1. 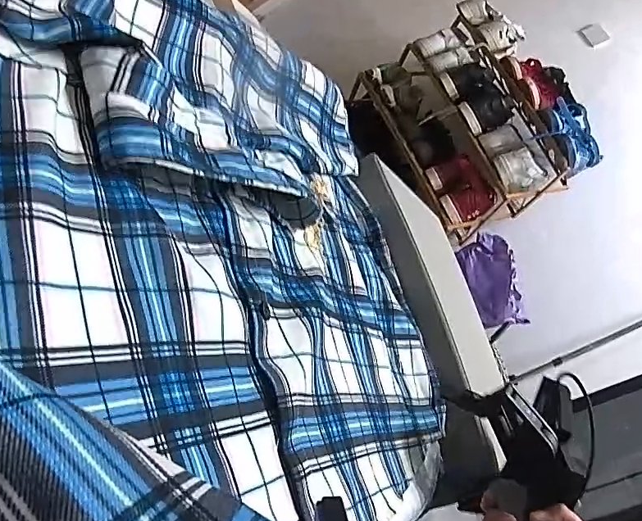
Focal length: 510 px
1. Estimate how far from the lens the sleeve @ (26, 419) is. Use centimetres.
About 6.9 centimetres.
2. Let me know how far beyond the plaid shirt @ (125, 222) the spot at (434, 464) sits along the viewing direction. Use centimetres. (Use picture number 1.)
About 19.6 centimetres.
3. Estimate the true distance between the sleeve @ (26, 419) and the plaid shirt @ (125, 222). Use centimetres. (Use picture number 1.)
About 13.4 centimetres.
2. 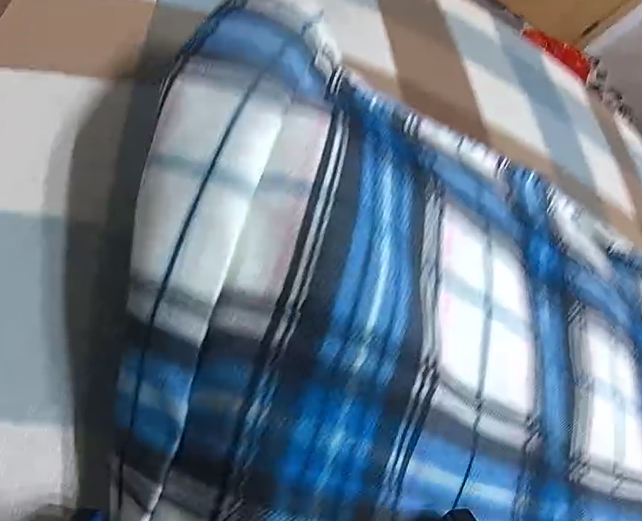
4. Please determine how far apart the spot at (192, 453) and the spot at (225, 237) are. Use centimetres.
About 5.0 centimetres.
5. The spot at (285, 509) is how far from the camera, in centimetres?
About 10.1 centimetres.
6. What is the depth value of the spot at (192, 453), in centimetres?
About 10.0 centimetres.
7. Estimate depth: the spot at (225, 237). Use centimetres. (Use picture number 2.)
About 11.8 centimetres.
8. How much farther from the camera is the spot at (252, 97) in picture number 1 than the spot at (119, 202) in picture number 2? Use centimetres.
23.1 centimetres.
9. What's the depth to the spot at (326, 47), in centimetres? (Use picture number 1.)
About 208.9 centimetres.
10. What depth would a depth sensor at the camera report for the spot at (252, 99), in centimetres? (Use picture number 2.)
About 13.5 centimetres.
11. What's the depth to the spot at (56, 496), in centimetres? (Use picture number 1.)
About 6.4 centimetres.
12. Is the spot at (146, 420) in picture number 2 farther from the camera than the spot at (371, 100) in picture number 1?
No.
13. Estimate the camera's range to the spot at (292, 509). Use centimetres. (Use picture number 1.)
About 19.9 centimetres.
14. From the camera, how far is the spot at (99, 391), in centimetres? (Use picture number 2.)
About 11.9 centimetres.
